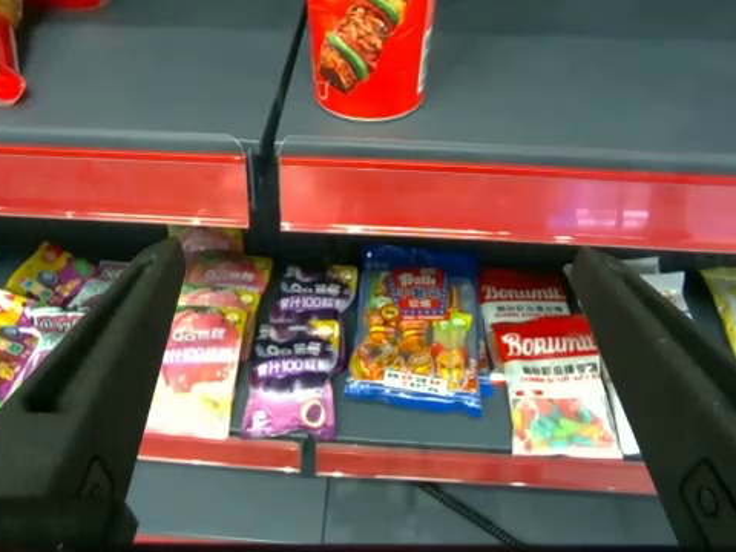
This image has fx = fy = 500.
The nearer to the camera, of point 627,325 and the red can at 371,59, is point 627,325.
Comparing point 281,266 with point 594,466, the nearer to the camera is point 594,466.
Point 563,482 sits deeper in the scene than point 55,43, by 24.1 centimeters.
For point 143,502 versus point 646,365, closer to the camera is point 646,365.
